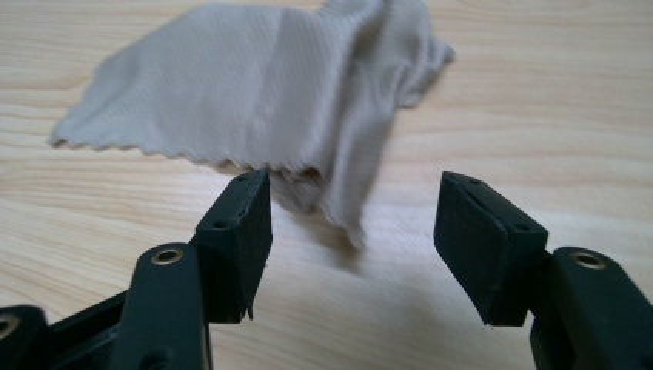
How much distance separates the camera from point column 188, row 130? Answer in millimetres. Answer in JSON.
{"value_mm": 171}
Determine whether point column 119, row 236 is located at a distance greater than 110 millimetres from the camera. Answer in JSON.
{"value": true}
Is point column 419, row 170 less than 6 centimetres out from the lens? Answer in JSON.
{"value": false}
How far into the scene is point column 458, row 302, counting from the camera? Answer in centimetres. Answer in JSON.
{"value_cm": 11.8}
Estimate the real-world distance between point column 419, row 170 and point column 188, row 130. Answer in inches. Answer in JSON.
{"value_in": 4.6}
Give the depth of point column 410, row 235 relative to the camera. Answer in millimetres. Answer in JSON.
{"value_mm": 132}
